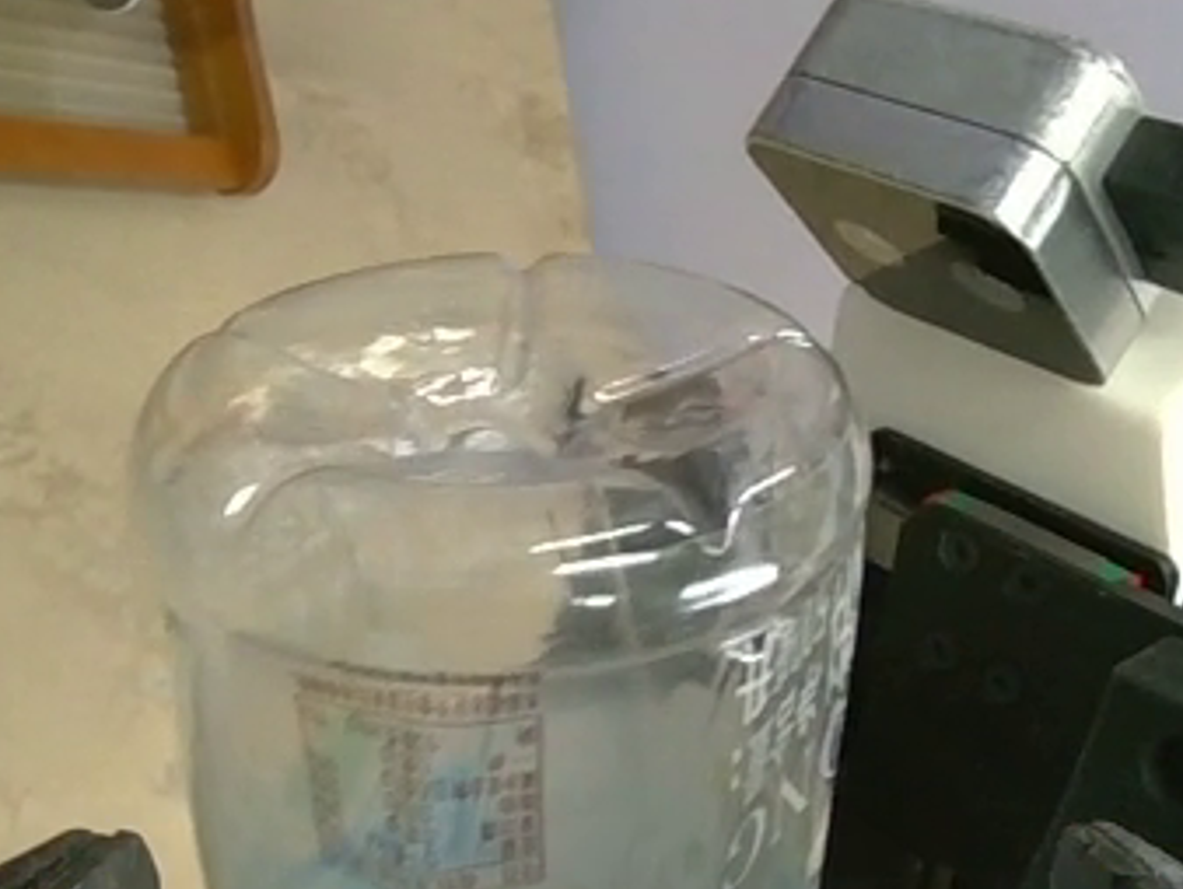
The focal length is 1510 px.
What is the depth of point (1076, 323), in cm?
16.7
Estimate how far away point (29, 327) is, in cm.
55.8
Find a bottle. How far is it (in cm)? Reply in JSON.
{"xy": [502, 477], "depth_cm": 11.5}
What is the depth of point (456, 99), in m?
0.790
